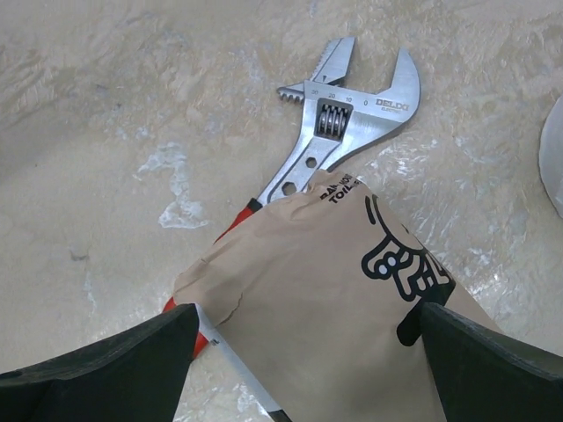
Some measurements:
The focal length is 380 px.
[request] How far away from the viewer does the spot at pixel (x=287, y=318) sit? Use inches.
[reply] 6.3 in
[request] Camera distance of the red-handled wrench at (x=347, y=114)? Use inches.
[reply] 8.7 in
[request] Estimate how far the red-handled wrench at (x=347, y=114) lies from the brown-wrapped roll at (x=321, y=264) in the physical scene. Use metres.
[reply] 0.102 m
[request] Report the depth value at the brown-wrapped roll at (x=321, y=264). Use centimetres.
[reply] 16.1 cm
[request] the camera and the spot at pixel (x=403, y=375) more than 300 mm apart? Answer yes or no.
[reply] No
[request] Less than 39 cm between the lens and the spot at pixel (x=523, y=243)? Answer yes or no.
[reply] Yes
